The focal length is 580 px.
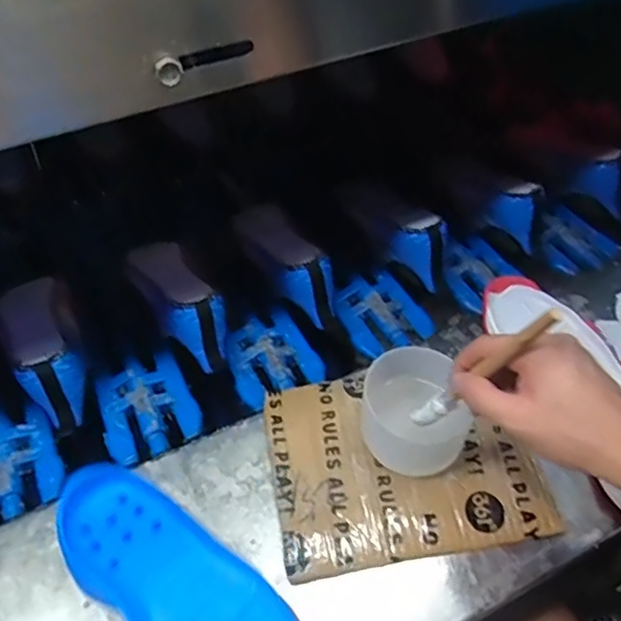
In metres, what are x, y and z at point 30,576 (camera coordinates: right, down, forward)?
(-0.226, 0.214, 0.470)

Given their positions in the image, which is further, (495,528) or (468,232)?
(468,232)

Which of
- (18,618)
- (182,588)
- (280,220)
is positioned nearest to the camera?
(182,588)

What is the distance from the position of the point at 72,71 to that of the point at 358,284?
0.459 metres

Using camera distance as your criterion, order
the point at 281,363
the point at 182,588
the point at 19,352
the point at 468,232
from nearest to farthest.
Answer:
the point at 182,588, the point at 19,352, the point at 281,363, the point at 468,232

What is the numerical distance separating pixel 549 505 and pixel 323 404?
0.708 ft

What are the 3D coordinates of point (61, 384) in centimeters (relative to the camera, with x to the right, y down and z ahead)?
(-23.8, 7.0, 55.7)

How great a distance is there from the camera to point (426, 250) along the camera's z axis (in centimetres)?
66.9

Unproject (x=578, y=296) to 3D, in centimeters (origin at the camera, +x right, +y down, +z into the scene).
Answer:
(30.9, -1.6, 67.3)

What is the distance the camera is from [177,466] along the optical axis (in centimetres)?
53.0

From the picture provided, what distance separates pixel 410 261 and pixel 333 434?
0.816ft

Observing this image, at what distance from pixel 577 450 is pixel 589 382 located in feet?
0.146

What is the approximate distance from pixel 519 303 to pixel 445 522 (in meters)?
0.251

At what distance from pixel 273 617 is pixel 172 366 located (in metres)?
0.350

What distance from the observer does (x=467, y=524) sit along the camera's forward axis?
0.489 m

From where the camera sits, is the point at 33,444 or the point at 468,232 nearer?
the point at 33,444

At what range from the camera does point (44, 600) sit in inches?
18.11

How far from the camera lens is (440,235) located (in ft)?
2.164

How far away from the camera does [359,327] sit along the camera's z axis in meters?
0.686

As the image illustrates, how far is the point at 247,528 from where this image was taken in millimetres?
493

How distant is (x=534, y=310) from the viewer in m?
0.620

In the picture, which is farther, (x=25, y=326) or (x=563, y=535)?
(x=25, y=326)

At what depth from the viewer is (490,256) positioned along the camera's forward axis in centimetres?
78.6
